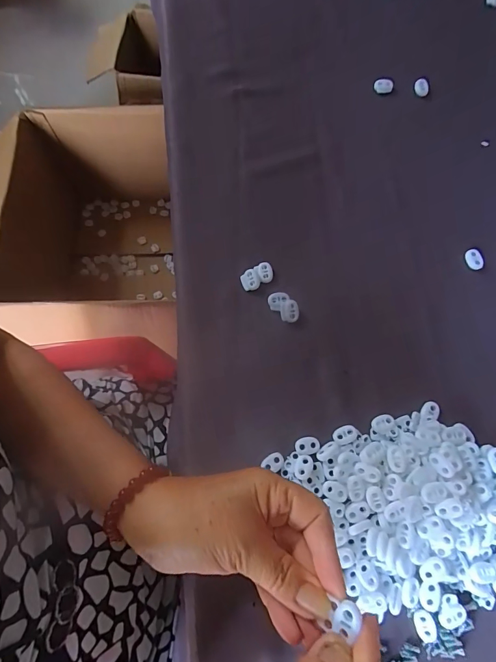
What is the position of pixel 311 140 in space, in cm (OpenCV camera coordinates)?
(7.5, -22.7, 43.7)

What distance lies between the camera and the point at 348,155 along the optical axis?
440 mm

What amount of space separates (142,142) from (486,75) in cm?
66.4

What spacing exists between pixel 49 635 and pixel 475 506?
0.342 m

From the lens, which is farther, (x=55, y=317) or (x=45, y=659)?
(x=55, y=317)

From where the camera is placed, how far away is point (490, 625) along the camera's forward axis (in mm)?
314

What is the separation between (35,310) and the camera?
0.608 metres

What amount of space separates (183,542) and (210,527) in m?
0.019

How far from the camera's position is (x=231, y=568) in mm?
214

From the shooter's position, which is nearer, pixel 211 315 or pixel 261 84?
pixel 211 315

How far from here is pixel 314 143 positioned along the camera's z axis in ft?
1.433

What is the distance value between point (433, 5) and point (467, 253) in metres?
0.373

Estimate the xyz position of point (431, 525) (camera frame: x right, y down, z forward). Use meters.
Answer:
(0.154, 0.163, 0.312)

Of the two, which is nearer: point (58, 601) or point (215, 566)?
point (215, 566)

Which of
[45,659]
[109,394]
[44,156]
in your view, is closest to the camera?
[45,659]

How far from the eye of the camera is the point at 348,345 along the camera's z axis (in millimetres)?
418

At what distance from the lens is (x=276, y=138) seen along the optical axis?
1.417 ft

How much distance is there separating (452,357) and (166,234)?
75.2 centimetres

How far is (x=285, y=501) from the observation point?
0.236m

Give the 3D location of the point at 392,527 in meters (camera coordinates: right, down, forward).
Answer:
(0.124, 0.168, 0.318)

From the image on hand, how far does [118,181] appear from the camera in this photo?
38.04 inches

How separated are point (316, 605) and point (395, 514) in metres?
0.133

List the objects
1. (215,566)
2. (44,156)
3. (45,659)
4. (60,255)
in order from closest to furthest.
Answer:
(215,566) → (45,659) → (44,156) → (60,255)
